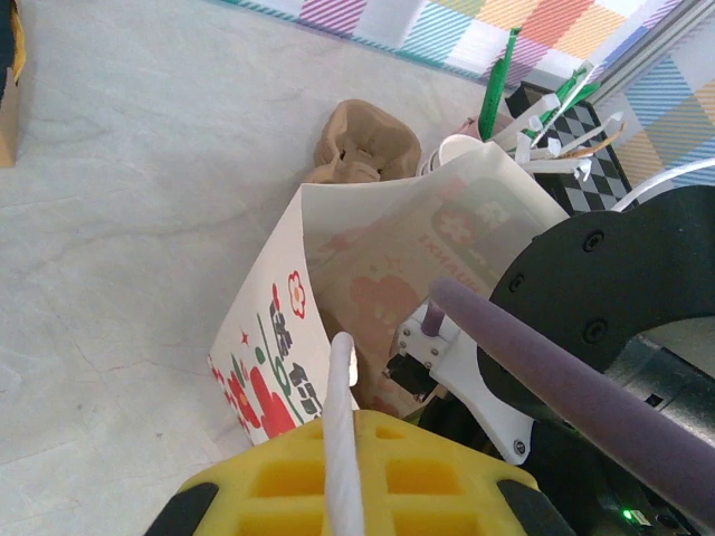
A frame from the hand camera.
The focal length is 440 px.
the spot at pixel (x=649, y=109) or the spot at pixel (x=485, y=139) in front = the spot at pixel (x=485, y=139)
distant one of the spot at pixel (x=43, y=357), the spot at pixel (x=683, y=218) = the spot at pixel (x=43, y=357)
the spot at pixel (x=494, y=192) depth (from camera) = 22.4 cm
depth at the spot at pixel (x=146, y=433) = 33.3 cm
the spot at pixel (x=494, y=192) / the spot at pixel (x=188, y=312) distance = 28.1 cm
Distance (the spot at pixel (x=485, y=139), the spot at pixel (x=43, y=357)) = 50.3 cm
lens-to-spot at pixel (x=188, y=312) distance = 38.5 cm
